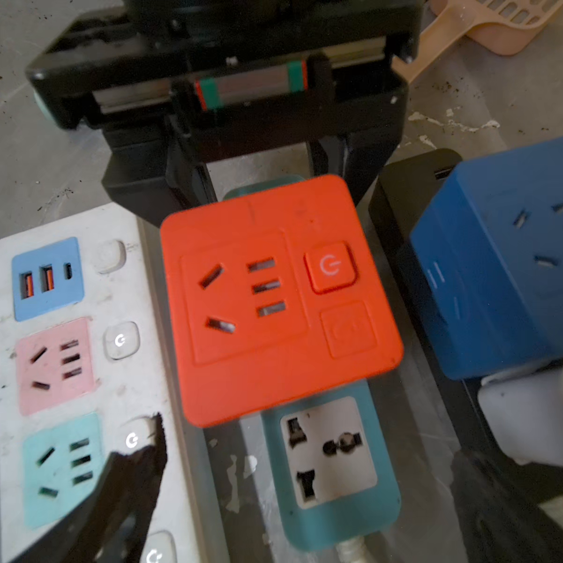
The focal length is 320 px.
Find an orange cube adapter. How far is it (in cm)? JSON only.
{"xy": [281, 315], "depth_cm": 8.6}
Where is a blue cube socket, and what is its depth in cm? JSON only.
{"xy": [556, 256], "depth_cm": 8.8}
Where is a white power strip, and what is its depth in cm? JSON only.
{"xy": [128, 390], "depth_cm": 14.1}
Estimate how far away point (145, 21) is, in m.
0.079
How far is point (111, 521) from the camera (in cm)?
7.4
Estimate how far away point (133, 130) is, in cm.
9.9
